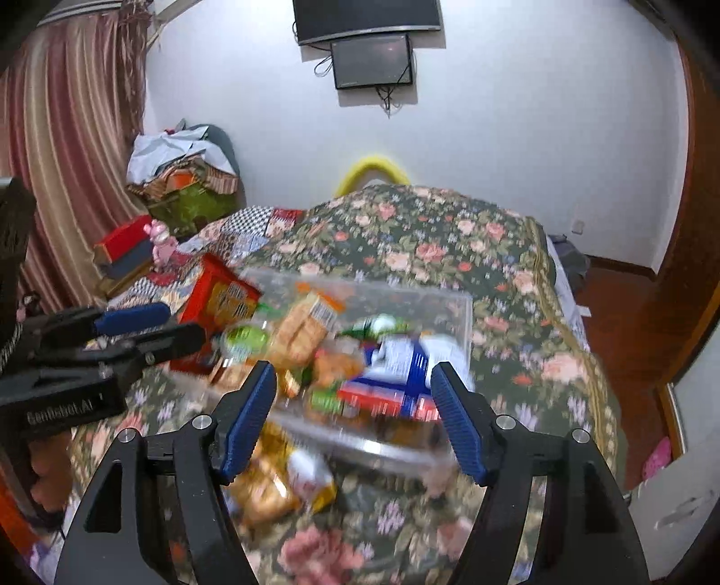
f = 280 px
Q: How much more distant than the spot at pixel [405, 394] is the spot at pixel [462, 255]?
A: 37.6 centimeters
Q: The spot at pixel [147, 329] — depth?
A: 15.7 centimeters
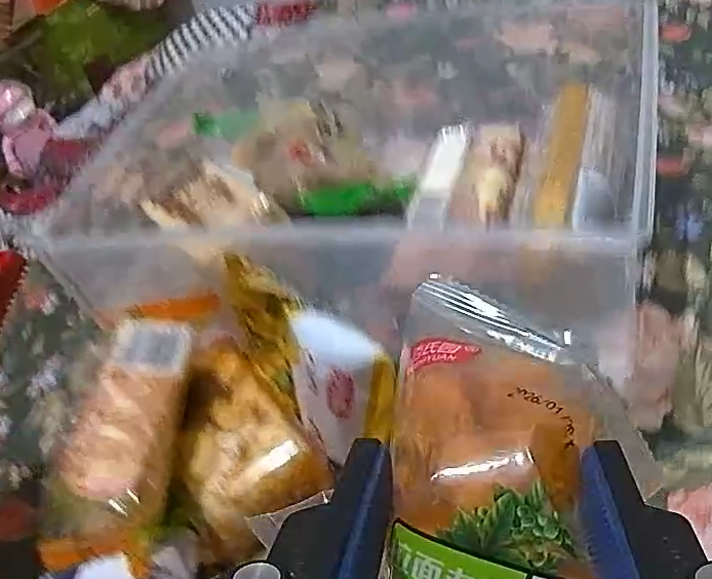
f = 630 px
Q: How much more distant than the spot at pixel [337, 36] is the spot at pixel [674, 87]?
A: 12.3 centimeters
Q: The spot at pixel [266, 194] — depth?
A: 25.2 centimeters
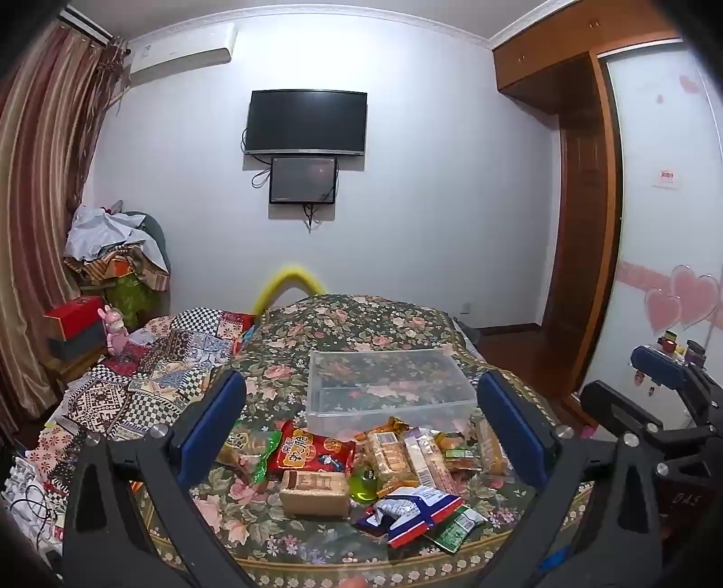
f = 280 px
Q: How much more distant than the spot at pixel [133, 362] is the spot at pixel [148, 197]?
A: 64.2 centimeters
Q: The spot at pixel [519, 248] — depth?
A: 199.9 centimeters
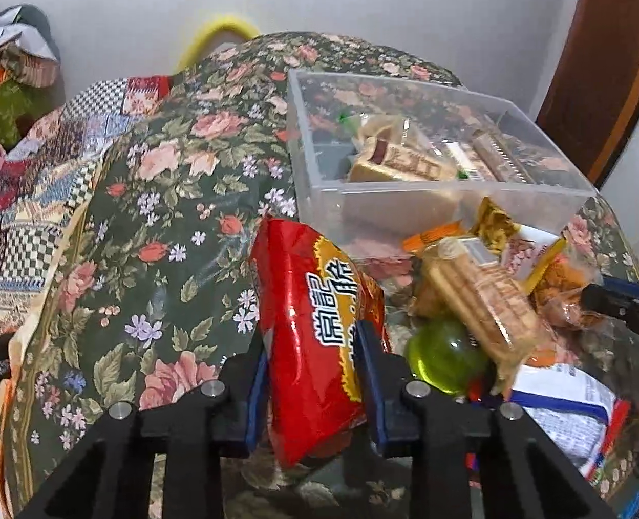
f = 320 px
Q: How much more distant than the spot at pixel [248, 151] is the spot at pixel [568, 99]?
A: 114.3 centimeters
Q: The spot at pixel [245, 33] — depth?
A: 114.9 centimeters
